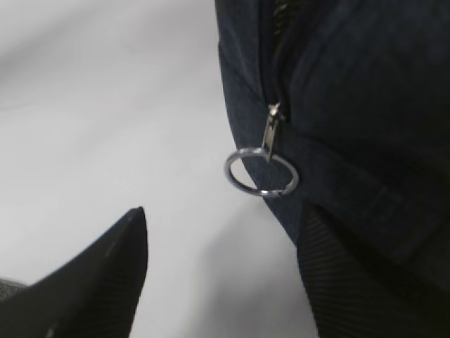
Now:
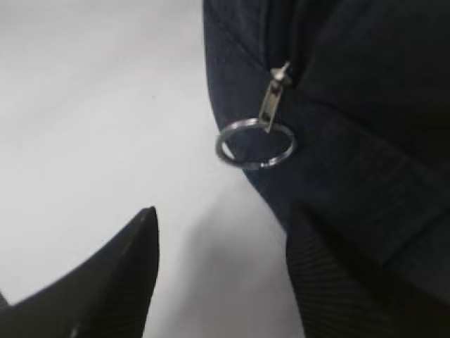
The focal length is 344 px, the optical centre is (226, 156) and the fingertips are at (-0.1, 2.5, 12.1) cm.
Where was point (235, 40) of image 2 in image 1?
[242, 82]
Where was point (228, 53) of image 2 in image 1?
[239, 92]
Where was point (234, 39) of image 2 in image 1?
[241, 81]
